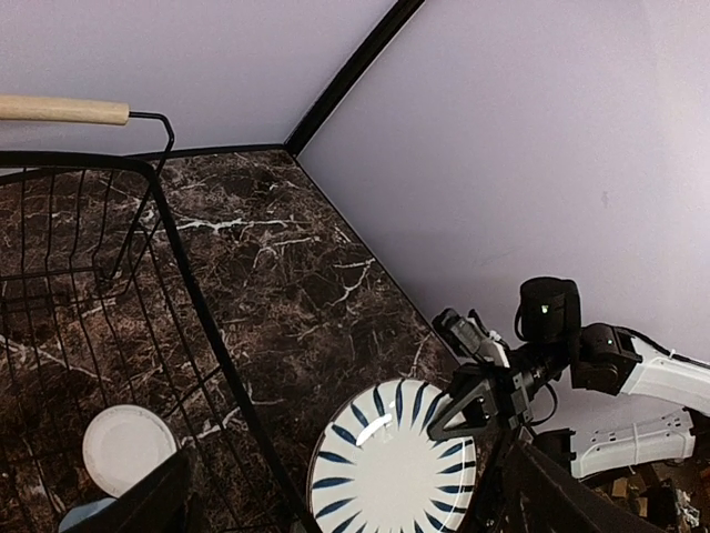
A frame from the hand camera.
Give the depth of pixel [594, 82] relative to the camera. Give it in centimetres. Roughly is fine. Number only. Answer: 49
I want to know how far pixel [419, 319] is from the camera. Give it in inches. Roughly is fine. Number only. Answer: 27
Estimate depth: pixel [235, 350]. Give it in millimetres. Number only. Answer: 419
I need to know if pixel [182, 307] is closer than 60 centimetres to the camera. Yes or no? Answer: yes
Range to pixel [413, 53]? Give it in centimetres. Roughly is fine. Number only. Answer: 64
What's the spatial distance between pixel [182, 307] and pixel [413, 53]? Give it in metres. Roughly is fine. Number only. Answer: 0.60
